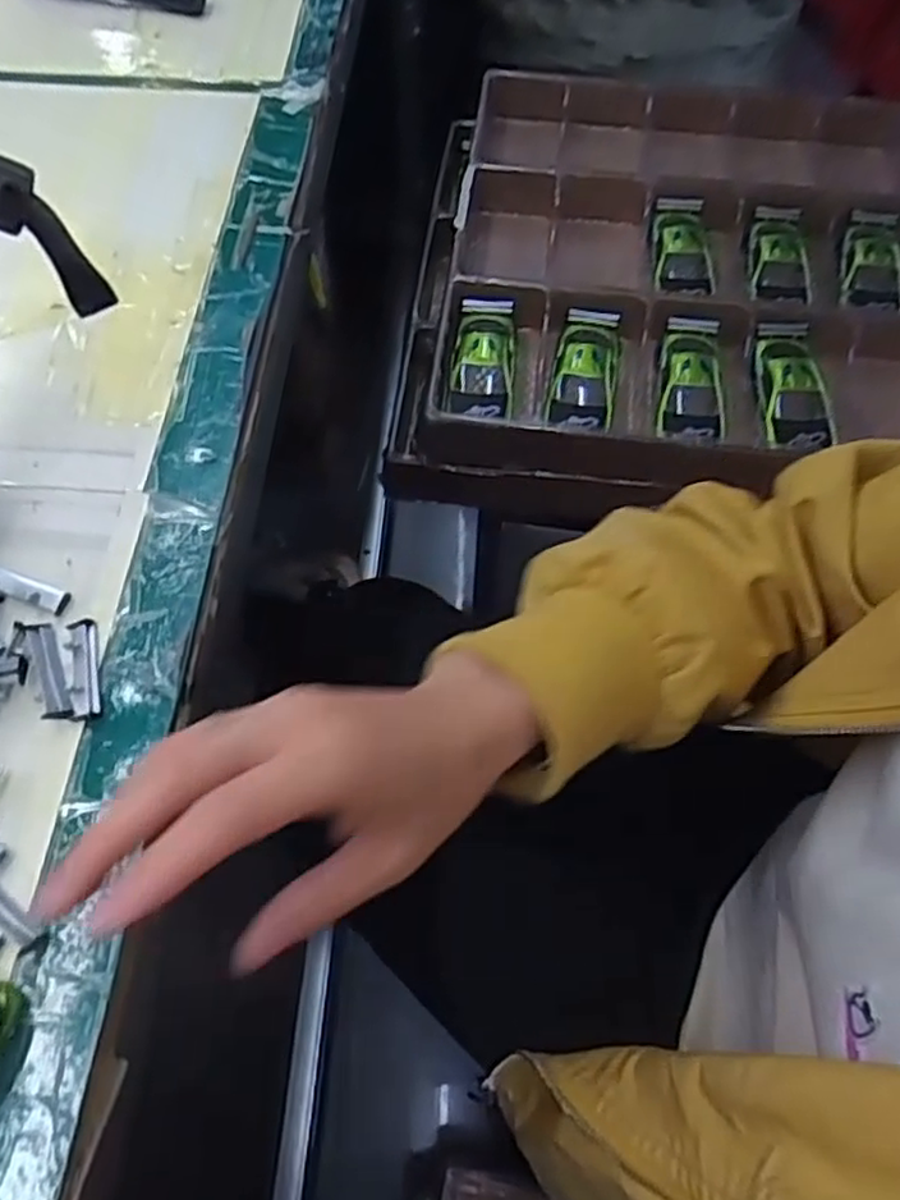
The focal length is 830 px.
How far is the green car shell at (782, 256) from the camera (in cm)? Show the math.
Edge pixels: (779, 220), (779, 301)
True span: about 6.8 cm
Span in the image = 301 - 220 = 81 px
Depth = focal length * true span / span in the image = 830 * 6.8 / 81 = 69.7 cm
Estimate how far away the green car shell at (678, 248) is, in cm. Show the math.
Edge pixels: (683, 212), (683, 293)
True span: about 7.0 cm
Span in the image = 293 - 212 = 81 px
Depth = focal length * true span / span in the image = 830 * 7.0 / 81 = 71.7 cm
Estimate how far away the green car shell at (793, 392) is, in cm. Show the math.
Edge pixels: (779, 333), (802, 451)
True span: about 9.2 cm
Span in the image = sqrt((802 - 779)^2 + (451 - 333)^2) = 120 px
Depth = focal length * true span / span in the image = 830 * 9.2 / 120 = 63.6 cm
